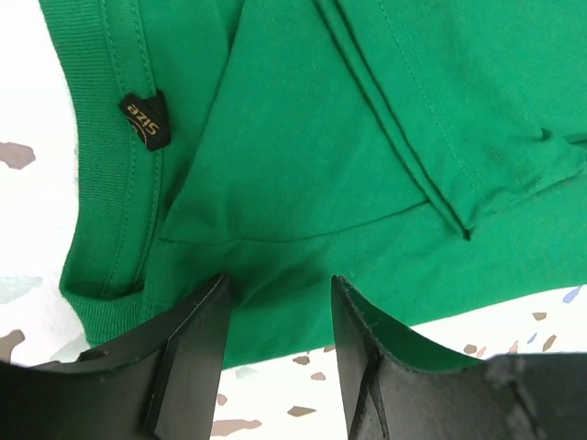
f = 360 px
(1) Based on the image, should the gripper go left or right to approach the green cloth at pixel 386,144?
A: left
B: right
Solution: B: right
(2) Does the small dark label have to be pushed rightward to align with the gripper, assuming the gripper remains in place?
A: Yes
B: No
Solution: A: Yes
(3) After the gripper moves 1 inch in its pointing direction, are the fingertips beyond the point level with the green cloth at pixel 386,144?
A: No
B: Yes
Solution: A: No
